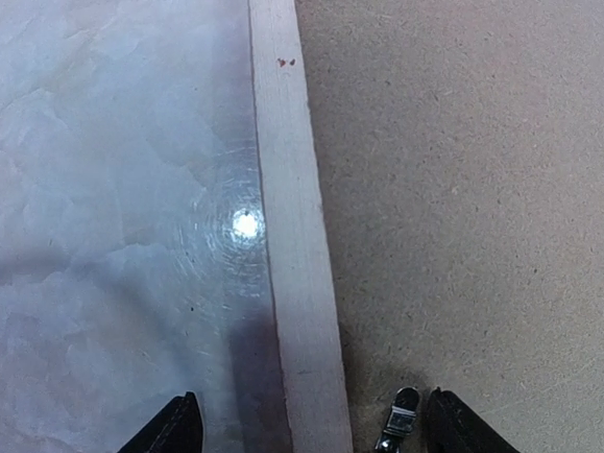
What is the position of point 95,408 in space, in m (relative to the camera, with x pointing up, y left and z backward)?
(-0.058, 0.067, -0.095)

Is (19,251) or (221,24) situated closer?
(19,251)

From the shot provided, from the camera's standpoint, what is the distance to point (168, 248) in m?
0.11

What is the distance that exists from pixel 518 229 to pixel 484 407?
62mm

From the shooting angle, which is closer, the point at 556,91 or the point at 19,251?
the point at 19,251

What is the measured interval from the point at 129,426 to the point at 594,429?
174mm

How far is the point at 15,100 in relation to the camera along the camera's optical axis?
11.3 centimetres

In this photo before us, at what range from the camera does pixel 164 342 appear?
0.10m

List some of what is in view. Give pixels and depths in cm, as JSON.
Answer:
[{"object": "small metal clip", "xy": [399, 424], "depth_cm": 9.5}]

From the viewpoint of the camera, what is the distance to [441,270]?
109mm

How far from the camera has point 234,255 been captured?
110 millimetres

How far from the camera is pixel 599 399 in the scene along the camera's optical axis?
0.10m

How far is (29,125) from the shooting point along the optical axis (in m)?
0.11

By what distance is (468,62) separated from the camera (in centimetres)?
12.6

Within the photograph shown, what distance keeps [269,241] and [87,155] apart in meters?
0.07

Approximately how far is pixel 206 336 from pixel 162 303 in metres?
0.02

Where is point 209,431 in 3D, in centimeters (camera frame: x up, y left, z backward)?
(-6.2, 2.9, -9.8)
